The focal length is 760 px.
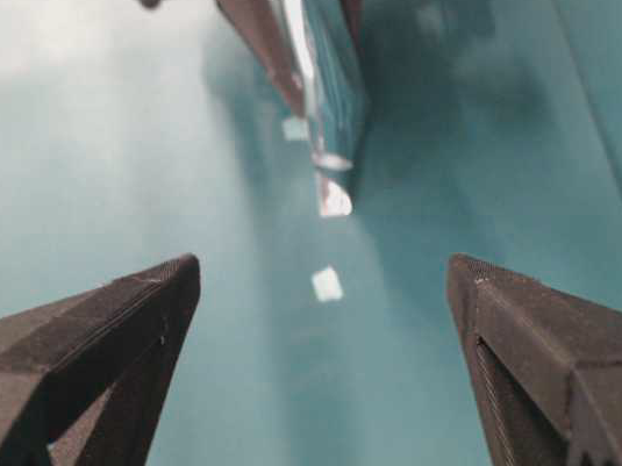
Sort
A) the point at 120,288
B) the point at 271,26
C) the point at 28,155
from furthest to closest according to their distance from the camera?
1. the point at 28,155
2. the point at 271,26
3. the point at 120,288

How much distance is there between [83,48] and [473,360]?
1.197ft

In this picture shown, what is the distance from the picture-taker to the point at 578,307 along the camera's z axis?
0.361 ft

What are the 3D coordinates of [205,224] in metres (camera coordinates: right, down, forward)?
(-0.055, -0.004, 0.396)

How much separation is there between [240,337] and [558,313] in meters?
0.282

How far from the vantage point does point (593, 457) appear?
81mm

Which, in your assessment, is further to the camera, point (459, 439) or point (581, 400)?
point (459, 439)

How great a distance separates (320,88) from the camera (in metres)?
0.248

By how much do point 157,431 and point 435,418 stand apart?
135mm

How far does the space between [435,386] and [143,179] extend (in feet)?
0.615

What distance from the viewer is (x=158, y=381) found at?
0.439ft

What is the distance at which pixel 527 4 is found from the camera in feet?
1.322

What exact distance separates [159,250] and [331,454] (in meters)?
0.137

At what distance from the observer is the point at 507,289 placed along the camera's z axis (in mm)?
120

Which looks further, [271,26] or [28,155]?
[28,155]

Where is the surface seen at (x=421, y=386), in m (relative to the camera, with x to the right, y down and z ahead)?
(0.053, 0.073, 0.358)

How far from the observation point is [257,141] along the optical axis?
404 mm

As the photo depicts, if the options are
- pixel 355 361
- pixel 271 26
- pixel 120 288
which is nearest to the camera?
pixel 120 288

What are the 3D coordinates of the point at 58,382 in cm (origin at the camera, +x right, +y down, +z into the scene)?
(-3.2, 1.9, 9.6)

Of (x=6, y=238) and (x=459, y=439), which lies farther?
(x=6, y=238)

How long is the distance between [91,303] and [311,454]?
0.849ft

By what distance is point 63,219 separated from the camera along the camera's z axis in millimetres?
409

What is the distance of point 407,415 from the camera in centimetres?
35.5
